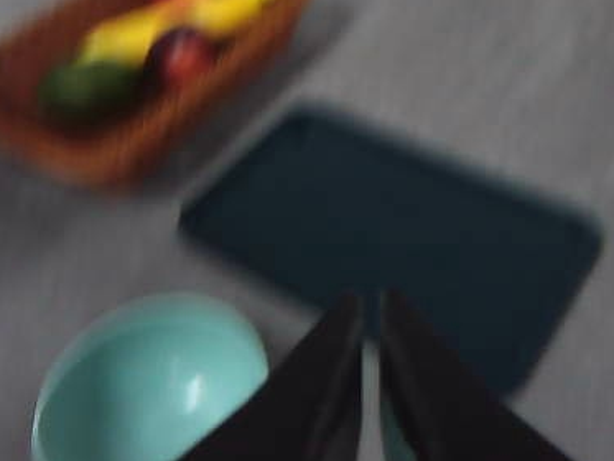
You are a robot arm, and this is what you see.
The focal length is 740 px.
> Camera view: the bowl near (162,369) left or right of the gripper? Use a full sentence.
The lateral correction needed for the bowl near (162,369) is to the left.
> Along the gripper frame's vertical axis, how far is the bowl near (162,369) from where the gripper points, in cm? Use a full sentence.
The gripper's vertical error to the bowl near (162,369), expressed in its own frame, is 21.5cm down.
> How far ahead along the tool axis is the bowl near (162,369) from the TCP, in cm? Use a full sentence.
The gripper's remaining advance to be level with the bowl near (162,369) is 25.5cm.
